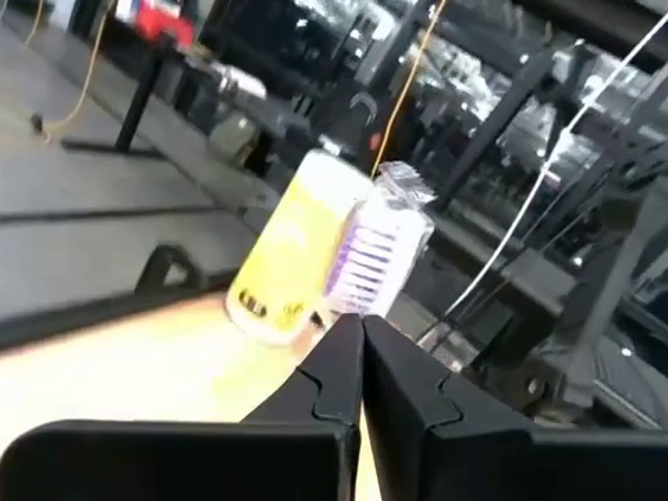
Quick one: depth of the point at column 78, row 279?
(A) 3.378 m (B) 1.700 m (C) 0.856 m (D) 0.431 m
(B)
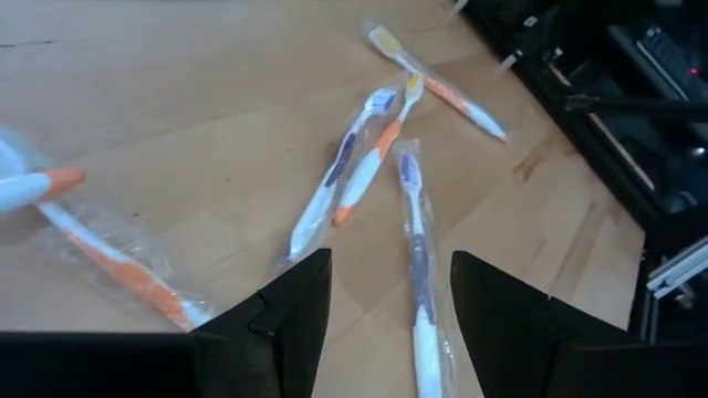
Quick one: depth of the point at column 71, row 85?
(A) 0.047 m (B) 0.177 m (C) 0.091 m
(B)
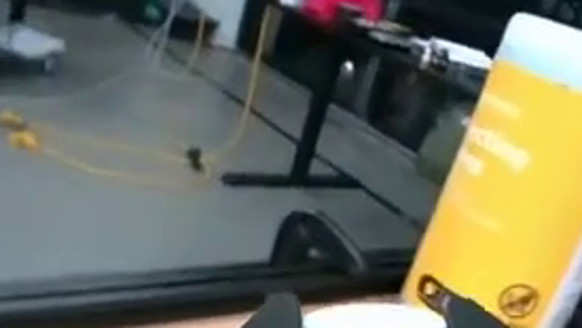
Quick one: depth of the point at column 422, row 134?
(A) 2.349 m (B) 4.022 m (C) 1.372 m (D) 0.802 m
(B)
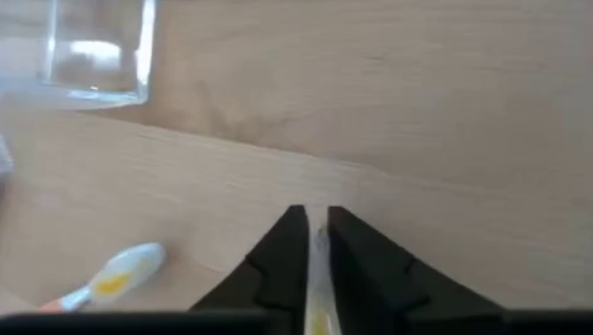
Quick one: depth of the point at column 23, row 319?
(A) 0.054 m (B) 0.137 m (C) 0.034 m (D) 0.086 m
(C)
